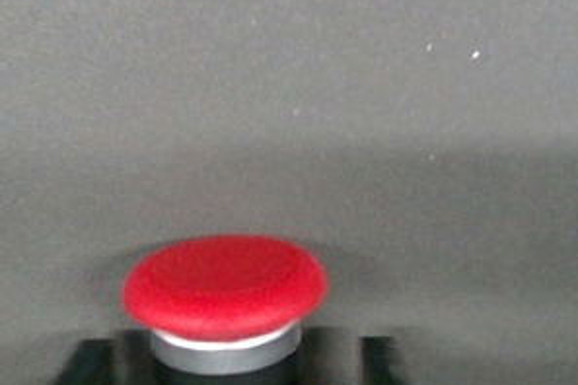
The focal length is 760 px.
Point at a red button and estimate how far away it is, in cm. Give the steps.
Position in the image: (226, 310)
Edges: (123, 289), (327, 289)
Apparent span = 327 - 123 = 204 px
Real span ≈ 3.9 cm
Distance from the camera = focal length × real span / apparent span = 760 × 3.9 / 204 = 14.5 cm
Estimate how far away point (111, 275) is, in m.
0.164
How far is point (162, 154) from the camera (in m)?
0.161
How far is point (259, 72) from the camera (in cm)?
15.9
